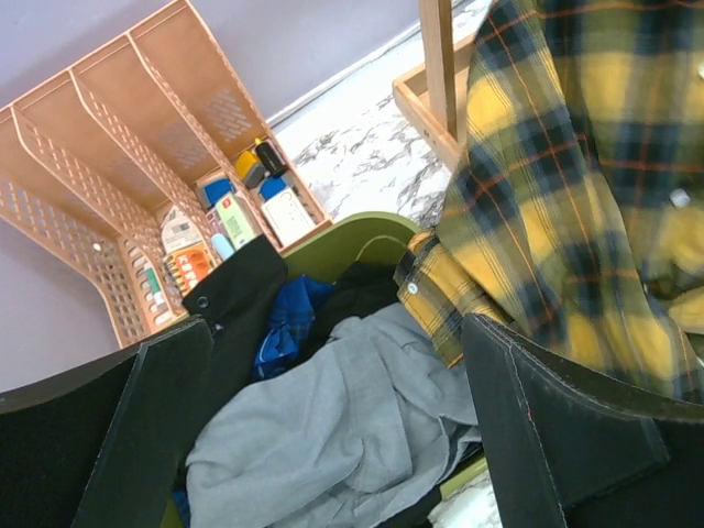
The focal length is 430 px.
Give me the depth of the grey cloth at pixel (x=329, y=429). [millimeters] About 385 mm.
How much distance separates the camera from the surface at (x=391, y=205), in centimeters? Somewhere near 65.6 cm.
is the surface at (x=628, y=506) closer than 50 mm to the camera No.
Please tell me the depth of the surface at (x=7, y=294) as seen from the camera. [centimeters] About 49.9 cm.
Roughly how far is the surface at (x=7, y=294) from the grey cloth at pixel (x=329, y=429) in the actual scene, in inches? I'd say 16.4 in.
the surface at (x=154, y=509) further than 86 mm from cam Yes.
